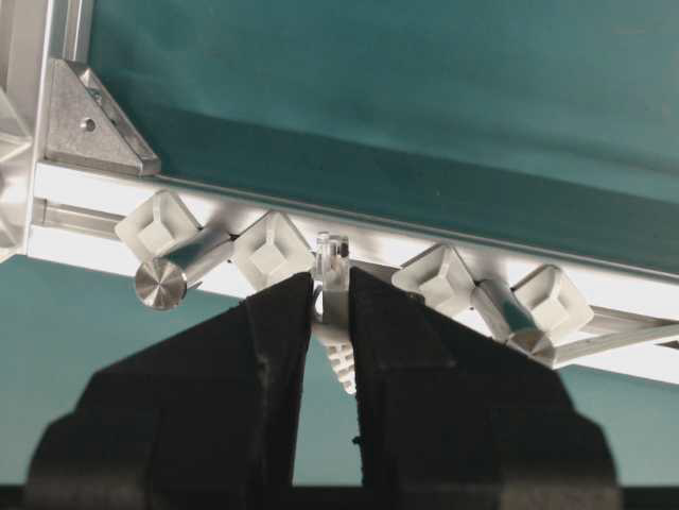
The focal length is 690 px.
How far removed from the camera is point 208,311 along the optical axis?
0.781 ft

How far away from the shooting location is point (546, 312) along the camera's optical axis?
195 millimetres

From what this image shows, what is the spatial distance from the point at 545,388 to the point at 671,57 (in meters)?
0.171

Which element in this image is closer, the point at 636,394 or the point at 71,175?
the point at 71,175

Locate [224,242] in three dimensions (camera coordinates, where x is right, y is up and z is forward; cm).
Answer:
(-3.1, 0.6, 19.2)

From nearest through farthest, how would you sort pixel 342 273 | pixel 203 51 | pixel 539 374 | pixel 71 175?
pixel 539 374 < pixel 342 273 < pixel 71 175 < pixel 203 51

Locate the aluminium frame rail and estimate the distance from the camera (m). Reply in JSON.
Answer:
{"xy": [637, 285], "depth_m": 0.198}

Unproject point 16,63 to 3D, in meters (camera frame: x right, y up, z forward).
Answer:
(-0.091, 0.057, 0.196)

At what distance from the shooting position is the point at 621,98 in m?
0.218

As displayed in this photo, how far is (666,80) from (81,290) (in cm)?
20.5

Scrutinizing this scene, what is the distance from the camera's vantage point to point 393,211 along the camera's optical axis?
0.228m

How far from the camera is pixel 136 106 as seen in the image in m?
0.227

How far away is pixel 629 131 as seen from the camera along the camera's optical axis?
0.220 meters

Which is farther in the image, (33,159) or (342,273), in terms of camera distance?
(33,159)

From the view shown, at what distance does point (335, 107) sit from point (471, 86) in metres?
0.044

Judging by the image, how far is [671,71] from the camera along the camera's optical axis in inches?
8.50

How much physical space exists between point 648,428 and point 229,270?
15.2 cm

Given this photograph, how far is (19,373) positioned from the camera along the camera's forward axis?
245 mm
